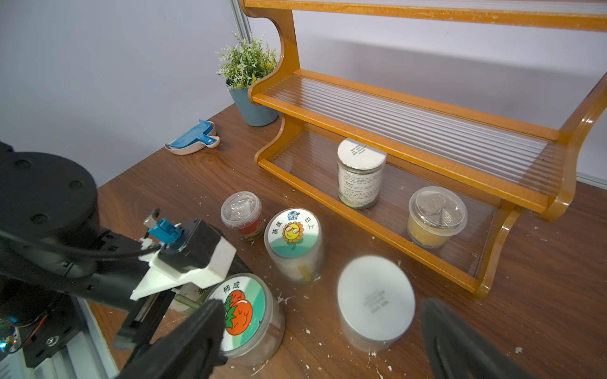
Input: Teleop here, how wide is the red-filled jar at column 243, row 219 so I can set the jaws?
(A) 4.8 in
(B) 1.4 in
(C) 2.6 in
(D) 0.7 in
Output: C
Input: The sunflower-lidded jar at column 294, row 232 — how wide is it in reality?
(A) 0.4 in
(B) 1.6 in
(C) 3.2 in
(D) 0.8 in
Output: C
Input: Which object lies further away from the lens, the sunflower-lidded jar at column 294, row 232 or the green-lidded jar at column 254, row 332?
(A) the green-lidded jar
(B) the sunflower-lidded jar
Output: B
